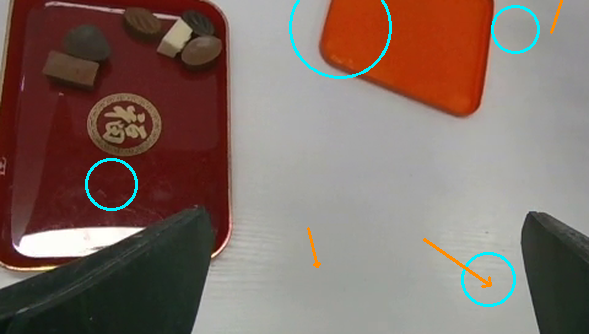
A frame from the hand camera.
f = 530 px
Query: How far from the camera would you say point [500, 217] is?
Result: Approximately 52.6 centimetres
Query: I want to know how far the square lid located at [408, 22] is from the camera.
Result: Approximately 57.2 centimetres
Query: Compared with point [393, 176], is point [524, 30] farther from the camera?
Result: Yes
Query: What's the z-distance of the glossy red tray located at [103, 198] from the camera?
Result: Approximately 44.3 centimetres
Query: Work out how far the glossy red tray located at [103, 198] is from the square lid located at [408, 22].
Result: Approximately 35.0 centimetres
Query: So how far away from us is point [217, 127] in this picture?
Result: Approximately 48.3 centimetres
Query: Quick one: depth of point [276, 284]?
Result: Approximately 45.4 centimetres
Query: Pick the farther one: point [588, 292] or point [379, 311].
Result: Point [379, 311]
